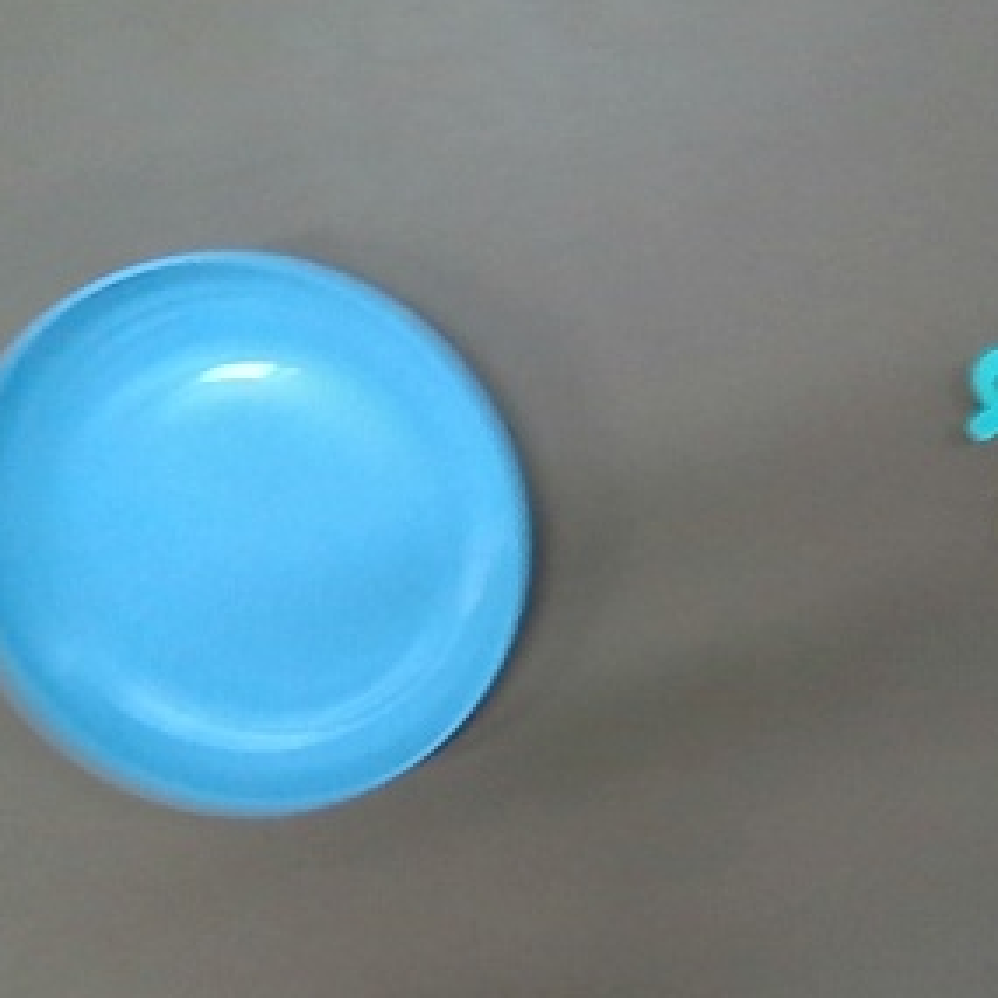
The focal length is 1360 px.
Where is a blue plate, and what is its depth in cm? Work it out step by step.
Location: (243, 534)
Opposite edges: (239, 253), (239, 810)
Span in the image = 810 − 253 = 557 px
Physical span ≈ 19.5 cm
Depth = focal length × physical span / span in the image = 1360 × 19.5 / 557 = 47.6 cm
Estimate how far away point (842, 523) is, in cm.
49.3
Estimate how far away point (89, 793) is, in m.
0.512
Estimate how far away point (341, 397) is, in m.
0.471
